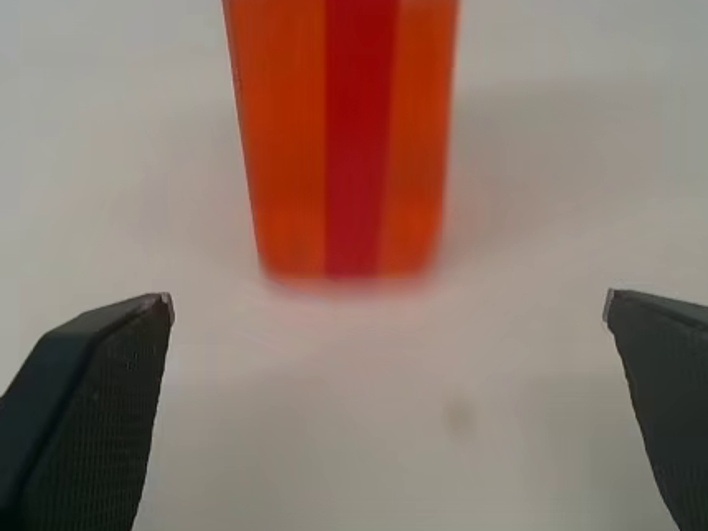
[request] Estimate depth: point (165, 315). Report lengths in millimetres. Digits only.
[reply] 95
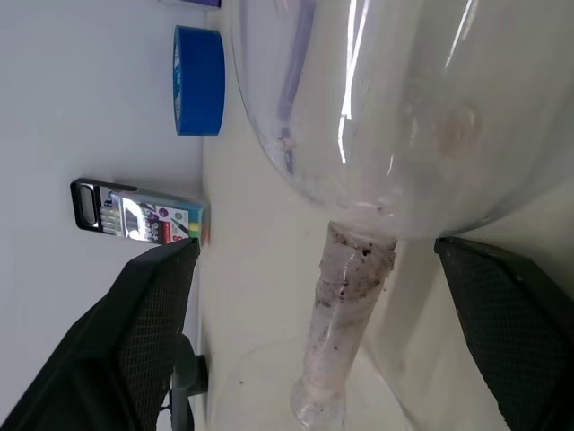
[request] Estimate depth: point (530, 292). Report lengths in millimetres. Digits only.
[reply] 65
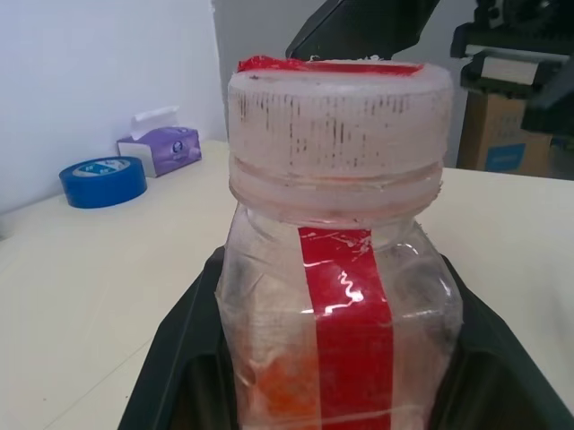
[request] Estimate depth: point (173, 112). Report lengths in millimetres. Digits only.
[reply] 681
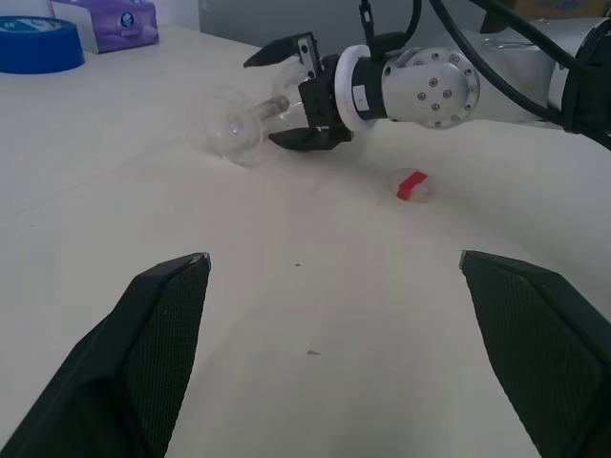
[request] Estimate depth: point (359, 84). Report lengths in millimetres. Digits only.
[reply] 282
